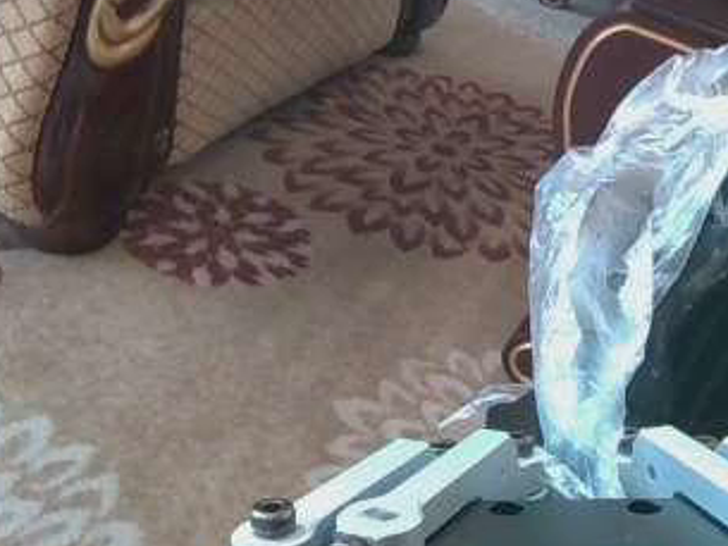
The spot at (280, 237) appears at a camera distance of 45.8 in.
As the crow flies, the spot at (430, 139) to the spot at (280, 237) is 15.3 in.
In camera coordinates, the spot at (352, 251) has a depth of 46.0 in.
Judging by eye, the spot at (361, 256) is 45.7 in from the camera.
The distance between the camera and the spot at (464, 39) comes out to 73.0 in.
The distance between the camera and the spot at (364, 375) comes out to 38.9 in.
